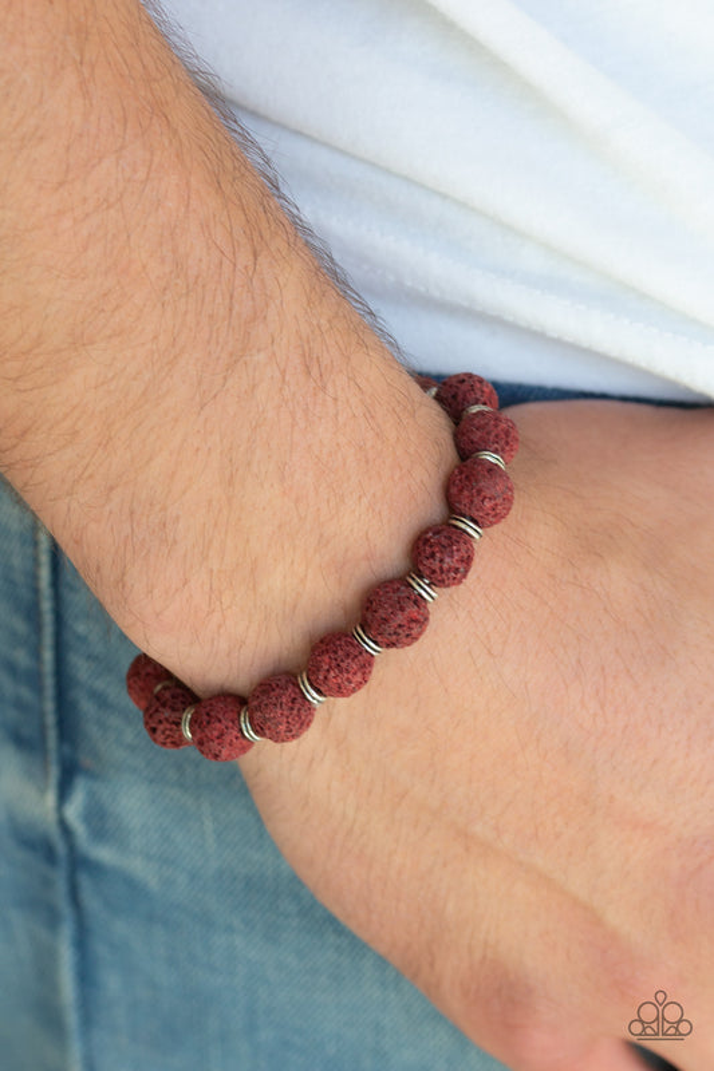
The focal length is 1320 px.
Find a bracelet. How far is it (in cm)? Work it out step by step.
Position in the image: (378, 611)
Edge pixels: (198, 750), (517, 442)
Apparent size = sqrt((517 - 198)^2 + (750 - 442)^2) = 443 px
True size: about 6.6 cm
Depth = focal length * true size / apparent size = 1320 * 6.6 / 443 = 19.7 cm
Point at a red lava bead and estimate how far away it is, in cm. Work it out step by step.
Position in the image: (480, 491)
Edge pixels: (454, 469), (507, 516)
Apparent size = sqrt((507 - 454)^2 + (516 - 469)^2) = 71 px
True size: about 1.0 cm
Depth = focal length * true size / apparent size = 1320 * 1.0 / 71 = 18.6 cm
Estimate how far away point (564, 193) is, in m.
0.209
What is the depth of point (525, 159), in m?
0.208
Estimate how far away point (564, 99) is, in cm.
20.0
